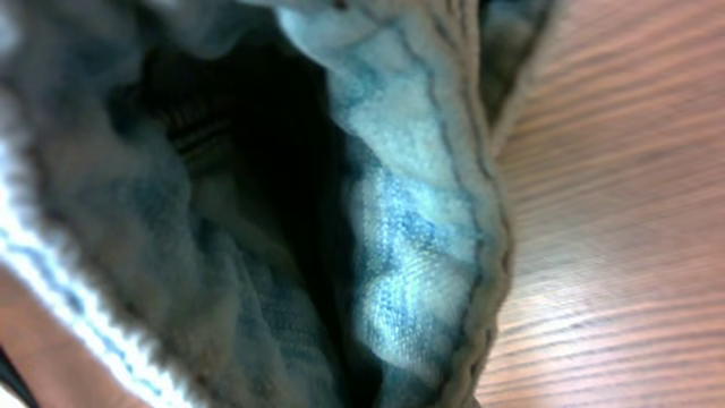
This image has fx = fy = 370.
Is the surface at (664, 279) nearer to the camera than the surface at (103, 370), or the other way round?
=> The surface at (664, 279)
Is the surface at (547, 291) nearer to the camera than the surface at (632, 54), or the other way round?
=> The surface at (632, 54)
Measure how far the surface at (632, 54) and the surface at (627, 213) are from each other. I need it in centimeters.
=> Approximately 9.1 cm
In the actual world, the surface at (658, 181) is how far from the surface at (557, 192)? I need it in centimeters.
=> Approximately 5.2 cm
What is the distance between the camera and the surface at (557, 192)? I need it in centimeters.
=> Approximately 22.9 cm
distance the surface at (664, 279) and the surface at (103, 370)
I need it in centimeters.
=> Approximately 59.5 cm
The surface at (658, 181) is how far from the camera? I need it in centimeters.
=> Approximately 20.9 cm
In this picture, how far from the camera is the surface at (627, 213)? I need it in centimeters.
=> Approximately 22.0 cm
